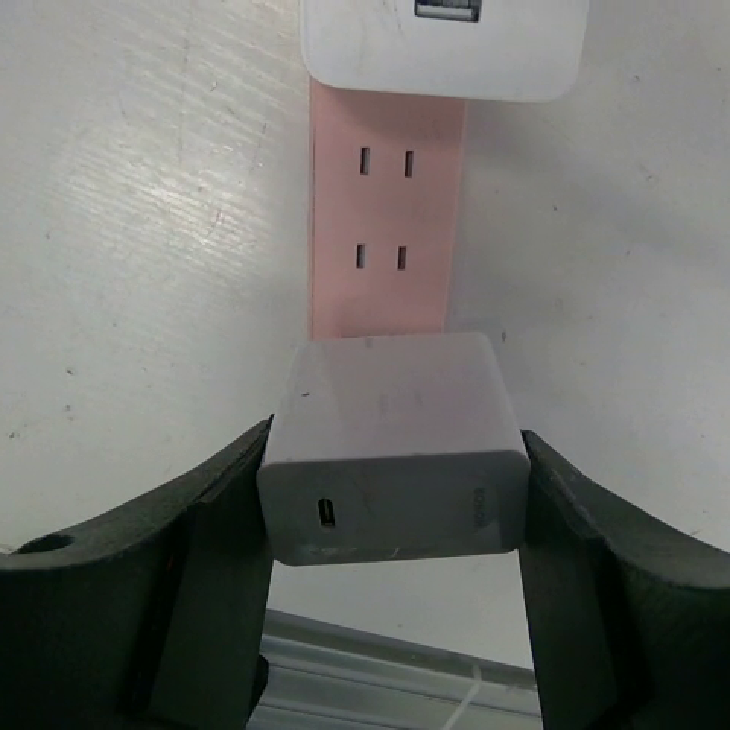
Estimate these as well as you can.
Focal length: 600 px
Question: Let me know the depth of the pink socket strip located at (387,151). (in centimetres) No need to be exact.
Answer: 17 cm

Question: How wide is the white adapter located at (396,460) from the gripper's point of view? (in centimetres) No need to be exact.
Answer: 5 cm

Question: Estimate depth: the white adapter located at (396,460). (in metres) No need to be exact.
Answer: 0.11 m

